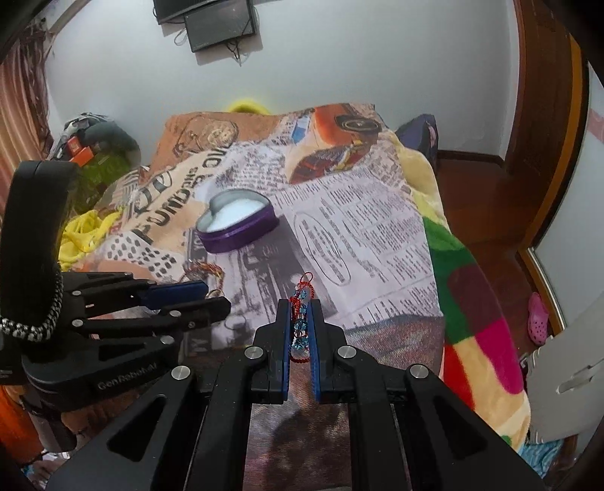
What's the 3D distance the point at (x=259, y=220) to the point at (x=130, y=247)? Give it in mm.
I'd say 190 millimeters.
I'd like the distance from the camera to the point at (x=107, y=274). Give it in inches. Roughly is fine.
Depth: 5 inches.
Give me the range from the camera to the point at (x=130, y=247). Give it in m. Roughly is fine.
I'd say 0.27 meters.
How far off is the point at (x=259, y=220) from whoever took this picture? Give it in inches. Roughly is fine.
Maybe 11 inches.
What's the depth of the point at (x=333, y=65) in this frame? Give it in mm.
Depth: 1033 millimeters.
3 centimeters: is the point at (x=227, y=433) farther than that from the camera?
Yes
